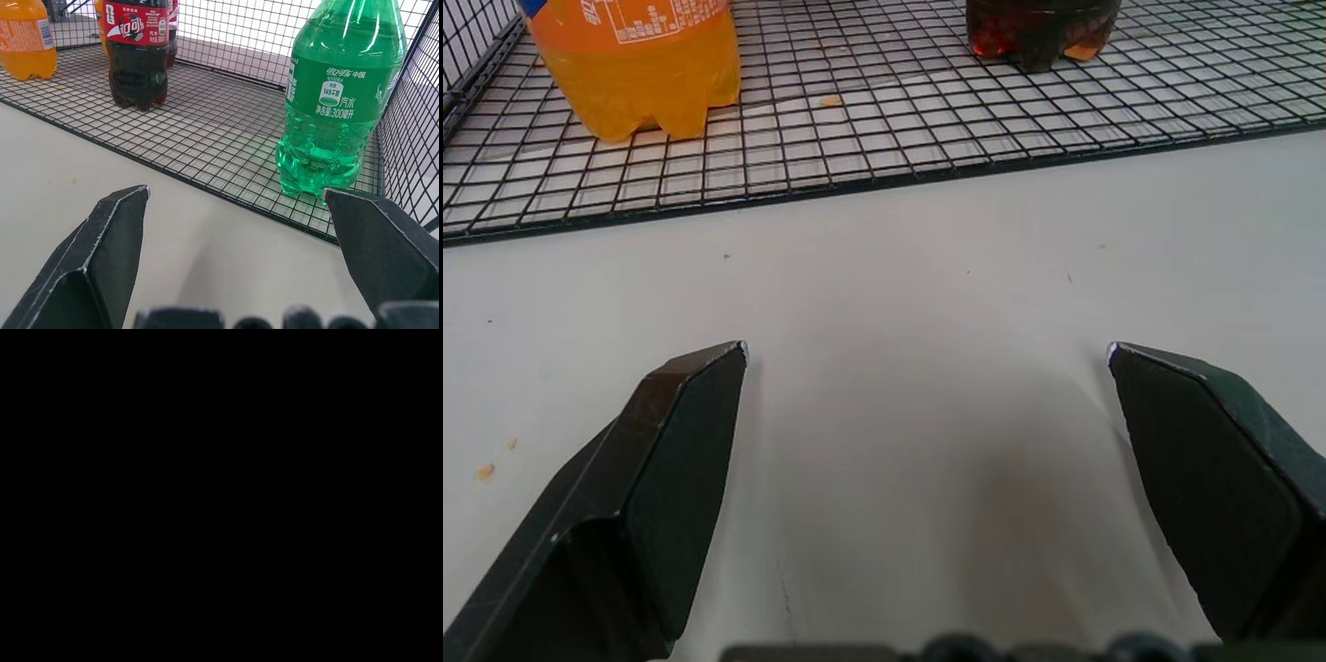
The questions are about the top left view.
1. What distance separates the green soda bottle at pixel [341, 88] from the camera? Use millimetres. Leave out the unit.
155
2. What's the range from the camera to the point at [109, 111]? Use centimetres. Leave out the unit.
28.1
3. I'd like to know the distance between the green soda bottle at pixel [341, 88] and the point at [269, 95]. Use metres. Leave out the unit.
0.230
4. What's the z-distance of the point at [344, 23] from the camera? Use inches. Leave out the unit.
5.7
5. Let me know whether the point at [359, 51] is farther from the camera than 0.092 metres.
Yes
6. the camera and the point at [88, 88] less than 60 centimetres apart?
Yes
